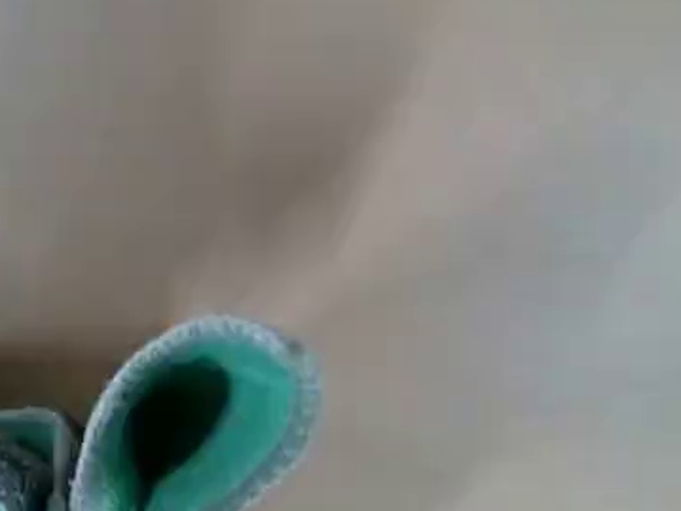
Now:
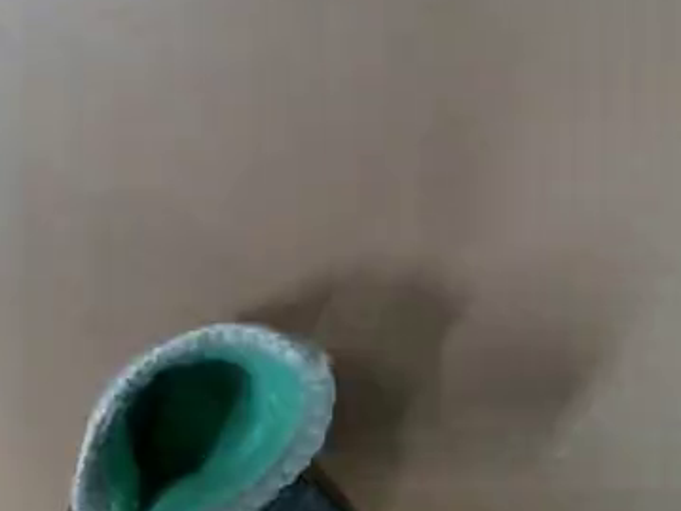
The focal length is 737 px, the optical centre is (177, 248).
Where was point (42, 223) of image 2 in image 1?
out of view
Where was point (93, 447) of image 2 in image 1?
moved
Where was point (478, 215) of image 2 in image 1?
out of view
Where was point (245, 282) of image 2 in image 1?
out of view
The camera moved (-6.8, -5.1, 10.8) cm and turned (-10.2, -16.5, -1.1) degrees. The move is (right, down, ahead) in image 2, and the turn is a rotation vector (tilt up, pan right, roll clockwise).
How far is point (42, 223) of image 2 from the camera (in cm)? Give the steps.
Same point in image 1: out of view, so can't triangulate
Estimated depth ~ 14.4 cm
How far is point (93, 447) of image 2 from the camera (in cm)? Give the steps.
Same point in image 1: it moved, so can't triangulate
Estimated depth ~ 12.7 cm
